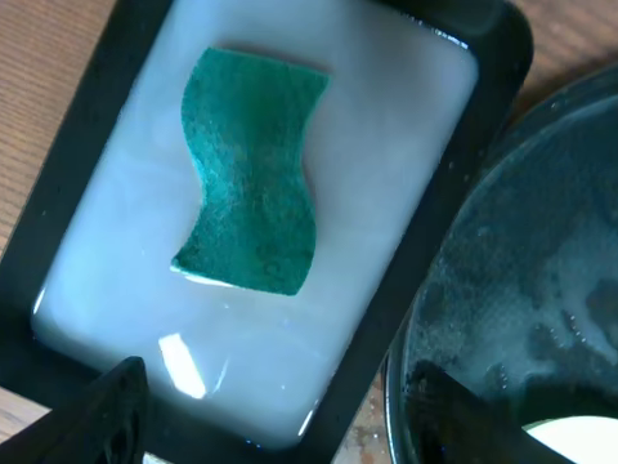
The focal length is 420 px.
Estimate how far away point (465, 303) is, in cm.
24.0
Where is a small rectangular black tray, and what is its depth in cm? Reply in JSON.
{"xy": [484, 23], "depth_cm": 20.8}
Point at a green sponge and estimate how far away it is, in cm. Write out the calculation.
Location: (252, 94)
Endpoints: (240, 287), (257, 57)
Size in the image = sqrt((257 - 240)^2 + (287 - 57)^2) = 231 px
Actual size ≈ 11.1 cm
Depth = focal length * actual size / size in the image = 420 * 11.1 / 231 = 20.2 cm
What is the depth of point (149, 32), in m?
0.22
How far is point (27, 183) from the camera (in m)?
0.23
